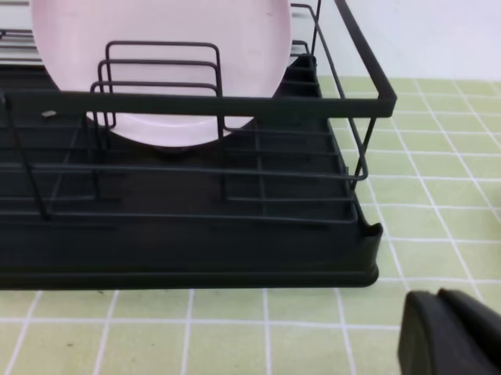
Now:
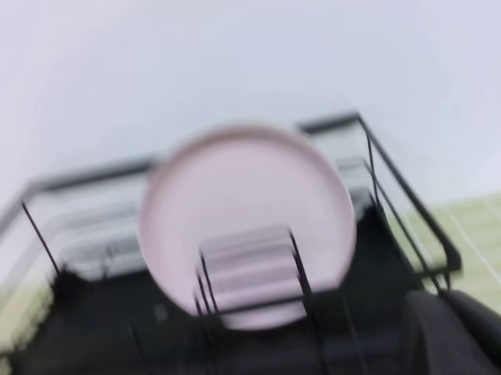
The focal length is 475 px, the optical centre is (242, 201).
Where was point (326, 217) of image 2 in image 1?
[260, 33]
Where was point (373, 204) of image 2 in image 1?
[307, 53]
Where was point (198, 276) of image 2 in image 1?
[99, 70]
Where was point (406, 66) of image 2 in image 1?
out of view
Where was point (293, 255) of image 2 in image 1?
[214, 67]
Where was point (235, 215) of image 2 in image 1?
[155, 4]
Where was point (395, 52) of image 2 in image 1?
out of view
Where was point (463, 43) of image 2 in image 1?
out of view
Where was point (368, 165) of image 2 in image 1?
[314, 3]
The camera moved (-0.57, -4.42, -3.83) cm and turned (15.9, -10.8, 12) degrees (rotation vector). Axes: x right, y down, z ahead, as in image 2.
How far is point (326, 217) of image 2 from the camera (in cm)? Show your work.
Same point in image 1: (260, 33)
Lens distortion: small
Corrected for the turn = (260, 33) rotated by (-15.9, 10.8, -12) degrees = (327, 160)
Parallax in y = 160 - 217 = -57 px
Pixels from centre = 160 - 201 = -41 px
Depth = (focal length * move down - pixels from centre * move ahead) / parallax = (475 * (-4.42) - (-41) * (-3.83)) / (-57) = (-2099.5 - 157.03) / (-57) = -2256.53 / (-57) = 39.6 cm
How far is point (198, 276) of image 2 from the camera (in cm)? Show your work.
Same point in image 1: (99, 70)
Lens distortion: small
Corrected for the turn = (99, 70) rotated by (-15.9, 10.8, -12) degrees = (186, 228)
Parallax in y = 228 - 276 = -48 px
Pixels from centre = 228 - 201 = 27 px
Depth = (focal length * move down - pixels from centre * move ahead) / parallax = (475 * (-4.42) - 27 * (-3.83)) / (-48) = (-2099.5 - (-103.41)) / (-48) = -1996.09 / (-48) = 41.6 cm
